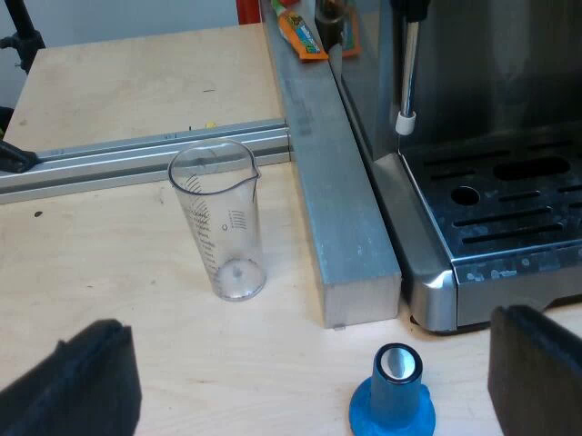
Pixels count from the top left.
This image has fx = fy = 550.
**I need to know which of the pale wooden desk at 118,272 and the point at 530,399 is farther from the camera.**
pale wooden desk at 118,272

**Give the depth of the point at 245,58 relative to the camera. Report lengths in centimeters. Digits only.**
63.1

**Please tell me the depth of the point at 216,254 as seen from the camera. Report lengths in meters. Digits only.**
0.358

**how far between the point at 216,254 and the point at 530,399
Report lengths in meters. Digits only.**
0.274

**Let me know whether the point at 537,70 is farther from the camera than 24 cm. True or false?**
True.

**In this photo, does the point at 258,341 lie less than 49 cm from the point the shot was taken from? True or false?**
True.

